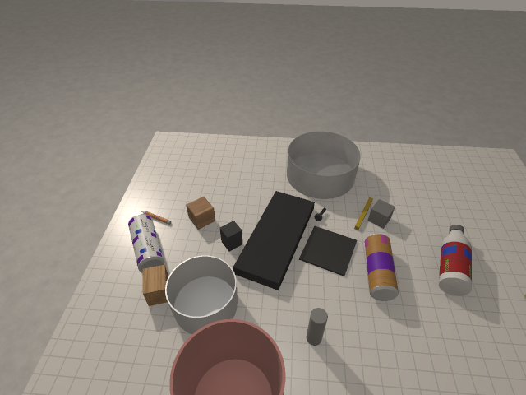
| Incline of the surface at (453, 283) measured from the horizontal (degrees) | 90 |
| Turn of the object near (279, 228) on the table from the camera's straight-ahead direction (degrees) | 23 |
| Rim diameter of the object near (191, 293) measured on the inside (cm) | 12 |
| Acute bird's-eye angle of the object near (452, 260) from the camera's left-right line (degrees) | 68 |
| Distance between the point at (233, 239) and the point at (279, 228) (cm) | 11 |
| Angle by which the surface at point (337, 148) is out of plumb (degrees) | 0 |
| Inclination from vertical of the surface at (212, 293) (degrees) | 90 |
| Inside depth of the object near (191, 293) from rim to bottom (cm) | 7 |
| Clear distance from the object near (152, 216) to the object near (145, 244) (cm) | 2 |
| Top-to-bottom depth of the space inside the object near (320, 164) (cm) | 7 |
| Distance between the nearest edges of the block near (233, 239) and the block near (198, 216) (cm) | 6 |
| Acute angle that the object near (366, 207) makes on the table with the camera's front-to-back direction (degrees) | 30 |
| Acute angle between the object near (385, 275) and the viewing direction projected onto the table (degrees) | 7 |
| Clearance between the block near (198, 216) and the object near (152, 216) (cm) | 4 |
